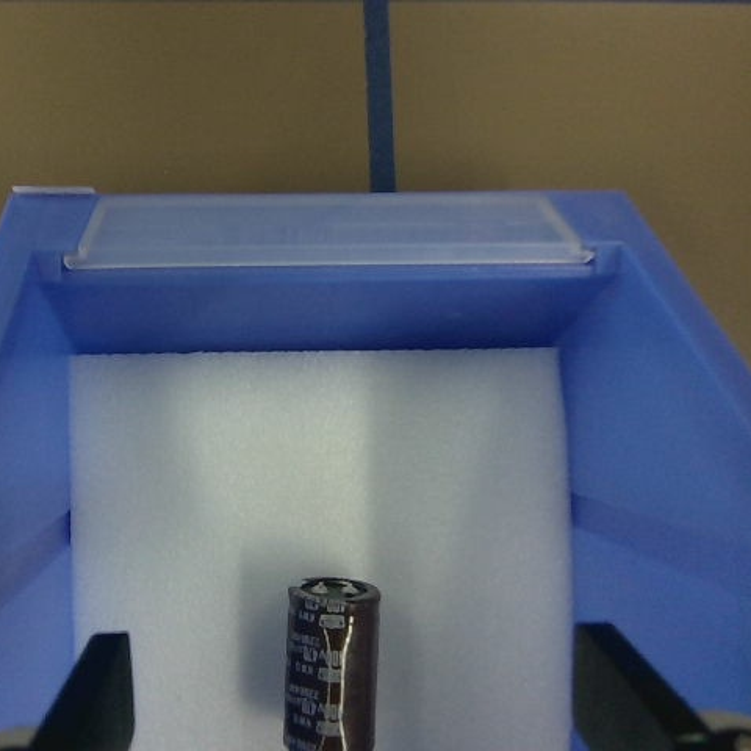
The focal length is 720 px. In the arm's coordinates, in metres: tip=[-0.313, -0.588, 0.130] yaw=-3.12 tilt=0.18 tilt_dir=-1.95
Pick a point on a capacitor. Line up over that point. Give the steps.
Capacitor: at (332, 629)
Spot straight below the gripper: (307, 560)
Offset right in the picture ≈ 0.005 m
Offset up in the picture ≈ -0.015 m
Picture right, in the arm's axes = (cos(yaw), sin(yaw)) = (cos(-3.12), sin(-3.12)) = (-1.000, -0.022)
Picture up, in the arm's axes = (-sin(yaw), cos(yaw)) = (0.022, -1.000)
Move = offset right · picture right + offset up · picture up = 0.005 · (-1.000, -0.022) + (-0.015) · (0.022, -1.000) = (-0.005, 0.015) m
New position = tip + move = (-0.313, -0.588) + (-0.005, 0.015) = (-0.318, -0.573) m
Length of the move = √((-0.005)² + 0.015²) = 0.016 m
Lined up to begin with (within 0.02 m)? 0.016 < 0.02, so yes
